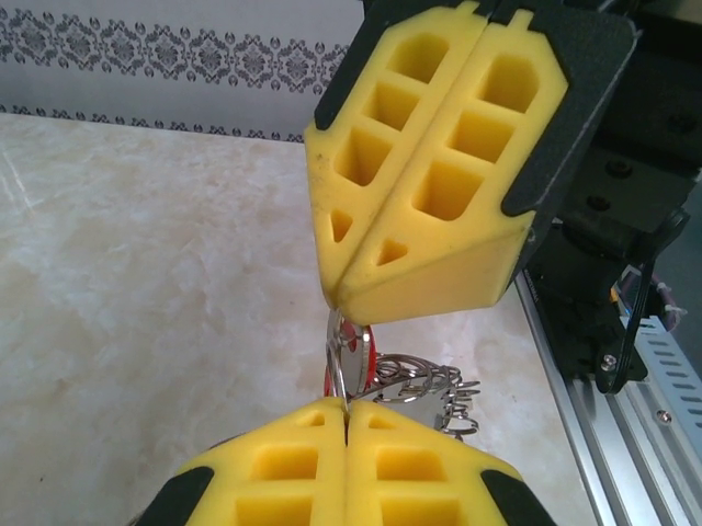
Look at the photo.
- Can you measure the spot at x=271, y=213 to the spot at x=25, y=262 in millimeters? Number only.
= 228
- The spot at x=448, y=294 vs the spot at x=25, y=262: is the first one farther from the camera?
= no
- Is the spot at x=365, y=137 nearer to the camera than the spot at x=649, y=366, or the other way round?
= spot at x=365, y=137
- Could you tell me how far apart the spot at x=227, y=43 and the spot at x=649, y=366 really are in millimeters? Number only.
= 601
